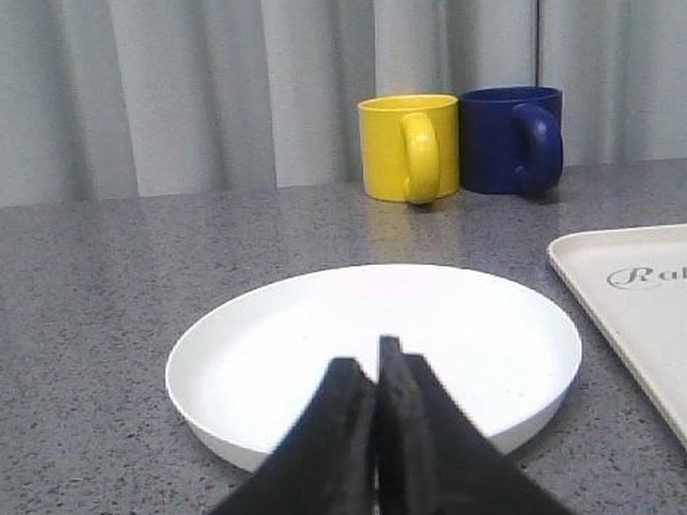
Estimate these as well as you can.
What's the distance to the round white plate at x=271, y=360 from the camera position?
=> 36.4 cm, roughly.
